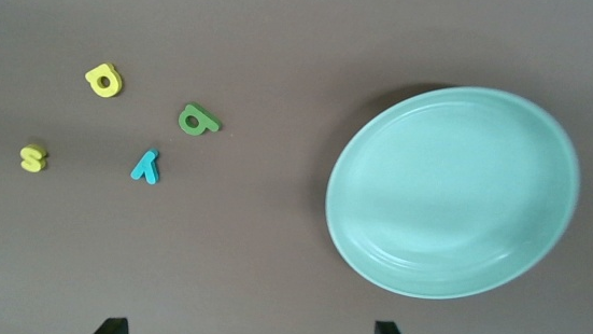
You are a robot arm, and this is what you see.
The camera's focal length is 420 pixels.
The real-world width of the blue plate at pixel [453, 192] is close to 197 millimetres.
